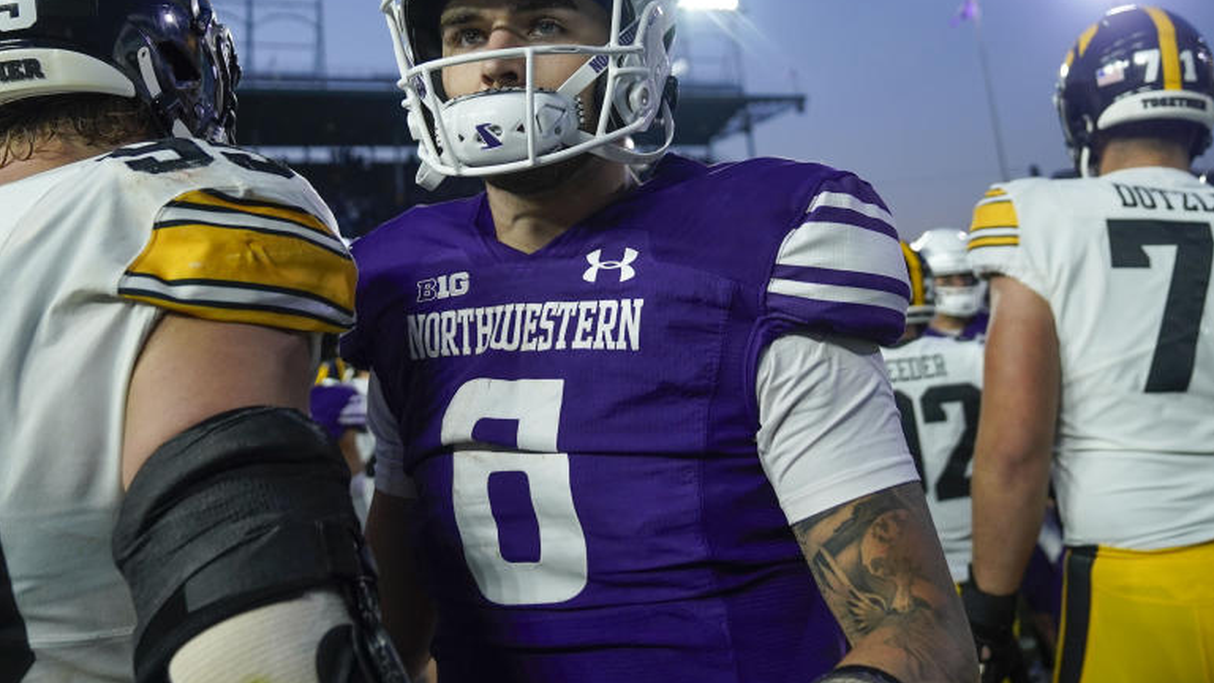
The jersey number 6 is at a depth of 1.11 metres.
The black football helmet at column 75, row 24 is at a depth of 1.10 metres.
The white chin strap at column 517, row 122 is at a depth of 1.17 metres.
Pixel column 70, row 266 is at a depth of 0.88 metres.
Pixel column 71, row 272 is at a depth of 0.88 metres.
Pixel column 751, row 211 is at a depth of 1.11 metres.
The scene depth at pixel column 48, row 497 is 0.85 metres.
